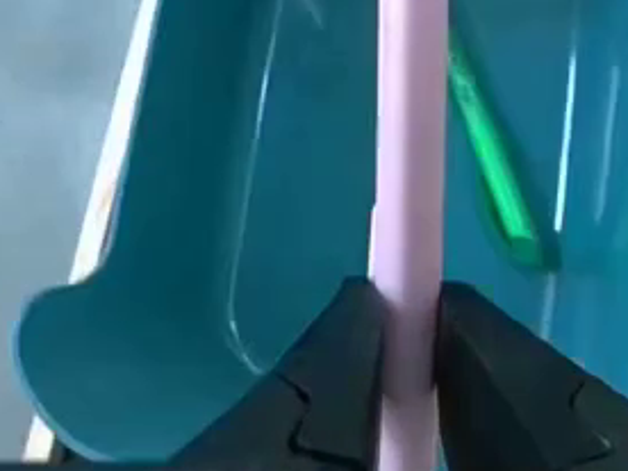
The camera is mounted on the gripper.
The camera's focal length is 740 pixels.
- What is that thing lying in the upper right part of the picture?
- It looks like a green pen or marker.
- Who's closer to the camera, point column 499, row 149 or the pink pen located at column 415, row 48?
- the pink pen located at column 415, row 48
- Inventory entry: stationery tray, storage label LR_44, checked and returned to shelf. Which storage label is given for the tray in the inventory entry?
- The storage label given is LR_44.
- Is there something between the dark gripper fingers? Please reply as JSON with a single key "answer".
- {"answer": "yes"}
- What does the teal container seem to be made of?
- It seems to be made of smooth plastic.
